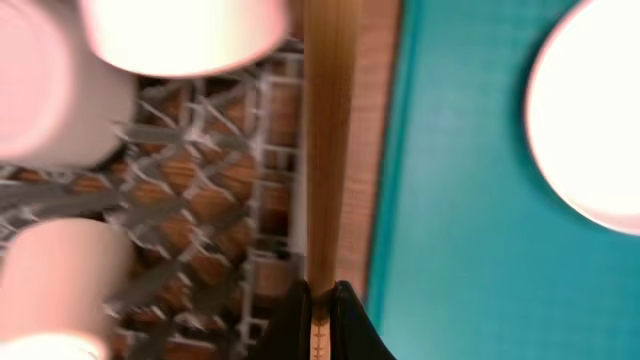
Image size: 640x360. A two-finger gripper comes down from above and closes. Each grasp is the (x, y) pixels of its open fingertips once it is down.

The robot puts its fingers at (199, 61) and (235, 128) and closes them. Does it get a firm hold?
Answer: No

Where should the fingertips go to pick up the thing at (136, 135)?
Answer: [[138, 147], [179, 118]]

